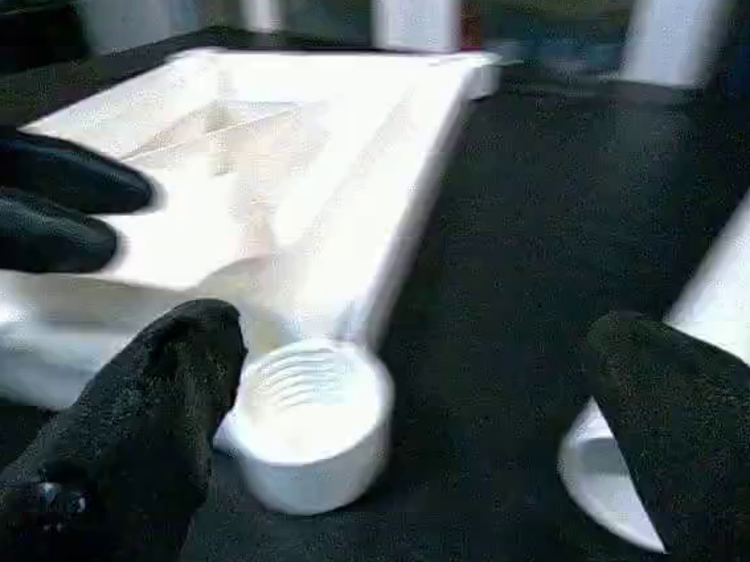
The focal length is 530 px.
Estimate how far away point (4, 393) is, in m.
0.28
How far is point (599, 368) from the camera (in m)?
0.09
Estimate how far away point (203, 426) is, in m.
0.08
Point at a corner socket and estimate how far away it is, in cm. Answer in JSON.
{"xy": [308, 417], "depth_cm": 21.9}
